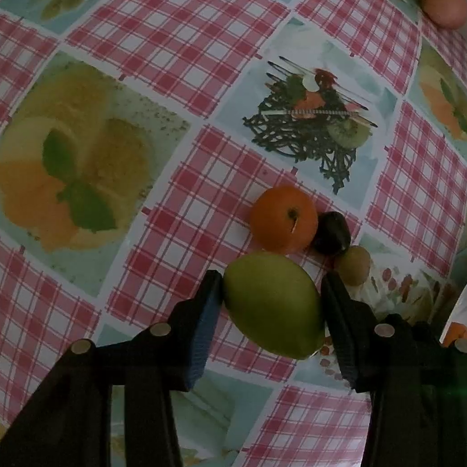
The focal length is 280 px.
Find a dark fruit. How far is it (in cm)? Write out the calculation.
Location: (332, 237)
Edges: (327, 255), (338, 212)
Apparent span = sqrt((338 - 327)^2 + (255 - 212)^2) = 44 px
Actual span ≈ 2.6 cm
Depth = focal length * actual span / apparent span = 280 * 2.6 / 44 = 16.5 cm
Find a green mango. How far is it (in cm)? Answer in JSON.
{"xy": [272, 303], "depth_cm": 9.8}
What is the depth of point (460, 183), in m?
0.23
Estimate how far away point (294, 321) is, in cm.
9.6
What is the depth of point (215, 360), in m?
0.14
